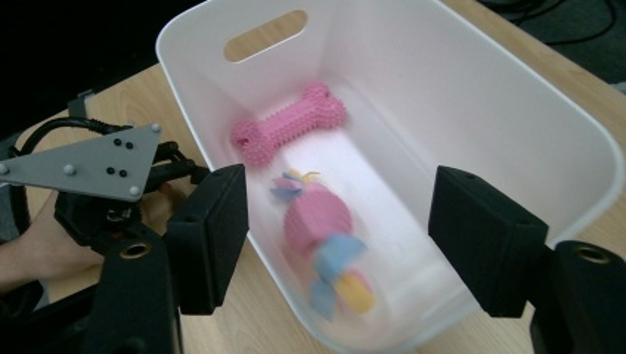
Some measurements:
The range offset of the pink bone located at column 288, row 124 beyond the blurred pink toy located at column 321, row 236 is 3 inches.
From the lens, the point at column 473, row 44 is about 8 inches away.
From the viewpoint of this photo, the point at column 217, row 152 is 10 inches away.
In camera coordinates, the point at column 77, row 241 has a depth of 9 inches.
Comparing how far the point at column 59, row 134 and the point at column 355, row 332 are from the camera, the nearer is the point at column 355, row 332.
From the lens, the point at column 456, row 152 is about 11 inches away.
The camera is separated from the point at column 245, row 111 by 13 inches.
